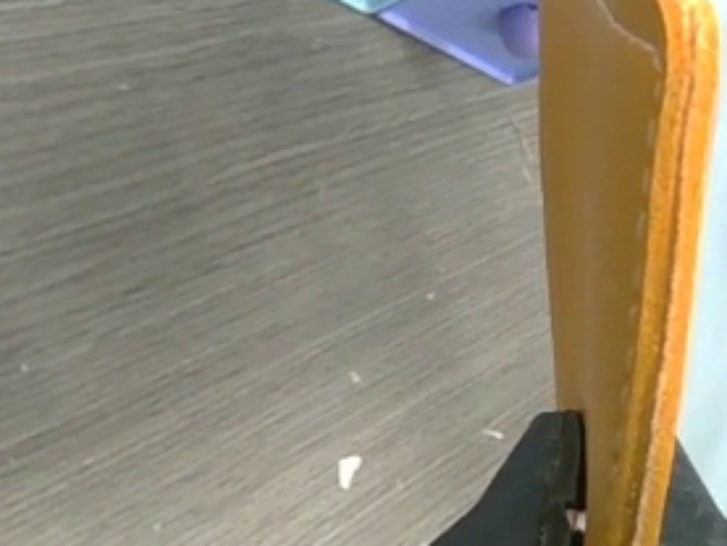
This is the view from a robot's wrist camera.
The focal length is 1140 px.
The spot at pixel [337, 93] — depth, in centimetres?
36.3 centimetres
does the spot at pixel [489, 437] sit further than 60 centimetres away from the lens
no
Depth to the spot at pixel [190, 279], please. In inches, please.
12.3 inches
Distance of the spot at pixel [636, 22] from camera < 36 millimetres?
no
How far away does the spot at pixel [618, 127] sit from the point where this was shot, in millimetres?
94 millimetres
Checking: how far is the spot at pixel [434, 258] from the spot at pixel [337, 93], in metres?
0.061 metres
